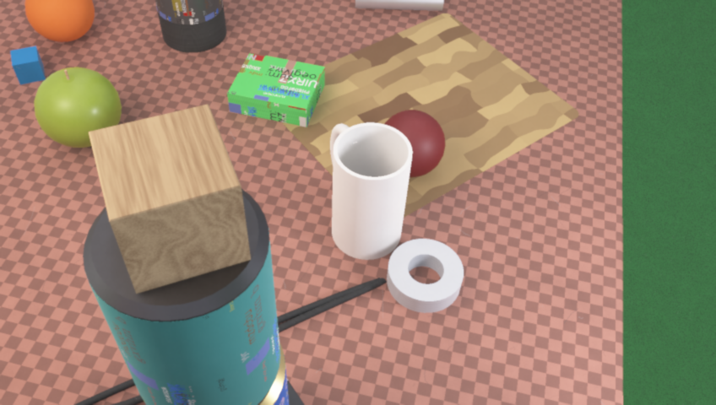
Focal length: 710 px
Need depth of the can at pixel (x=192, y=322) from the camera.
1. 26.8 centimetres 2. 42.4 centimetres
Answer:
1. 26.8 centimetres
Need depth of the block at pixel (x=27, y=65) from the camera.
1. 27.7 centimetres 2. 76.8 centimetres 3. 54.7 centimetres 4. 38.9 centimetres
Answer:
2. 76.8 centimetres
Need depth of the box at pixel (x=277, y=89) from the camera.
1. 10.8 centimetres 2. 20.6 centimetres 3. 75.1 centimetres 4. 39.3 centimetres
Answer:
3. 75.1 centimetres
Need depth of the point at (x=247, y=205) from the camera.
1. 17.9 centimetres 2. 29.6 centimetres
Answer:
2. 29.6 centimetres
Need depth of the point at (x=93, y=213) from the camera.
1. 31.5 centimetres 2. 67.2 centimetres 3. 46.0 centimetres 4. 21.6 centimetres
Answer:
2. 67.2 centimetres
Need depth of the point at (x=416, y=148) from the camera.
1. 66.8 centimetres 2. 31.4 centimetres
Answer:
1. 66.8 centimetres
